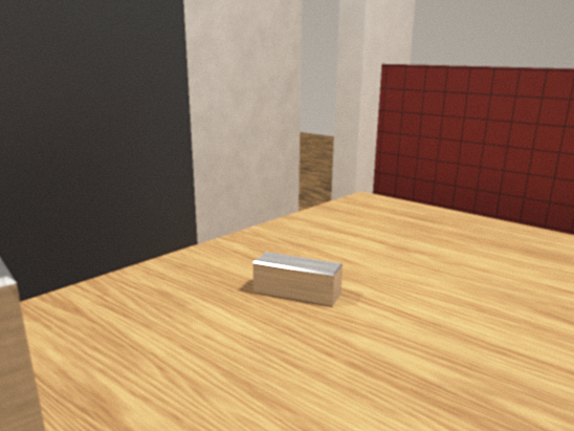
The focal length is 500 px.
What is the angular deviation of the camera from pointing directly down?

about 73°

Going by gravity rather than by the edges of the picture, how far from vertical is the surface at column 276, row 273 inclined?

about 0°

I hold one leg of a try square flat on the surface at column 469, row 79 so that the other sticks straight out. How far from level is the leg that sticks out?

about 0°

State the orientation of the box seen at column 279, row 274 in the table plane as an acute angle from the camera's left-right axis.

about 22°

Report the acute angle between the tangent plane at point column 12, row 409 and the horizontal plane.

about 90°

